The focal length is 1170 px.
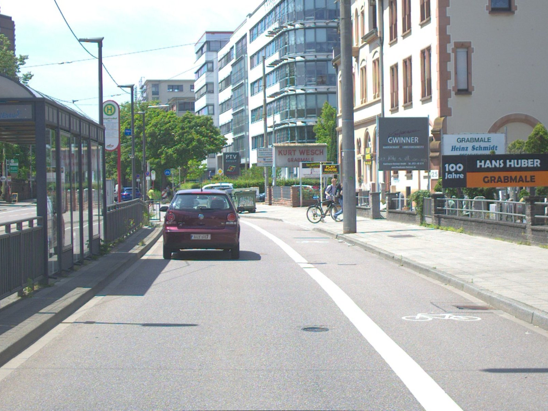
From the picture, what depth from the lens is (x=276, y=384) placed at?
363 inches

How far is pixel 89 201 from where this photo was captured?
2036 centimetres

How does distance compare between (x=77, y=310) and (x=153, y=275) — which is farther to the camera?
(x=153, y=275)

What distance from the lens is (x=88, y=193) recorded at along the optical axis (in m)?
20.2

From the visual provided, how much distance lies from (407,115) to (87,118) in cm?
3881

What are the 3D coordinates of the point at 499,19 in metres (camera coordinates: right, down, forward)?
(9.38, -7.70, 48.82)

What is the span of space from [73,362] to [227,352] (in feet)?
5.05

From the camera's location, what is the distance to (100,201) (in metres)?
21.8

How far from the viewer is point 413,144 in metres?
48.8

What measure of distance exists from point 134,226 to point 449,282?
12710mm

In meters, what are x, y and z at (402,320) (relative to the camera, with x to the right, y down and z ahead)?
(1.50, 1.34, 13.72)

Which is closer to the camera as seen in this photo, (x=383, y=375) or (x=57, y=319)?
(x=383, y=375)

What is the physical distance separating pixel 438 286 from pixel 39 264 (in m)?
6.53

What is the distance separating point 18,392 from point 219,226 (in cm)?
1489

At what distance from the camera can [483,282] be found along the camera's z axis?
699 inches

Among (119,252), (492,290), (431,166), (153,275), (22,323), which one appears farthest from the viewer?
(431,166)

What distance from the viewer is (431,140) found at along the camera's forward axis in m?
49.0

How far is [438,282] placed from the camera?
1927 centimetres

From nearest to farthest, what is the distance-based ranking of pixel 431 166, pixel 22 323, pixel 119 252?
1. pixel 22 323
2. pixel 119 252
3. pixel 431 166

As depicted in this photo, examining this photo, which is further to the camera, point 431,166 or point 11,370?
point 431,166

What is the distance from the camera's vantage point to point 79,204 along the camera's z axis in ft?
62.1

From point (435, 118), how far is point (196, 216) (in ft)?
96.6

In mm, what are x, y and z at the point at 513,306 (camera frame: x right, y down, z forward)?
(2957, 1239, 14507)
